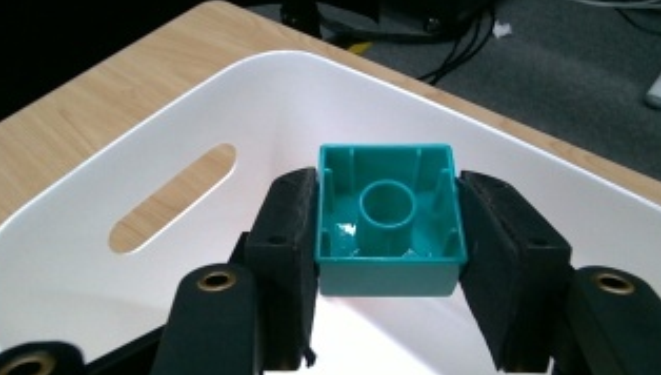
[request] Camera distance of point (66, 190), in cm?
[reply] It's about 20.1 centimetres away.
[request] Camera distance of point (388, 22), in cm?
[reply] It's about 168.9 centimetres away.
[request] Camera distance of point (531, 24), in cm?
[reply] It's about 162.4 centimetres away.
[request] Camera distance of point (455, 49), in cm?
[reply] It's about 156.6 centimetres away.
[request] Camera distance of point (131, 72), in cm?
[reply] It's about 50.2 centimetres away.
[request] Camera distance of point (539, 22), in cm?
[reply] It's about 162.5 centimetres away.
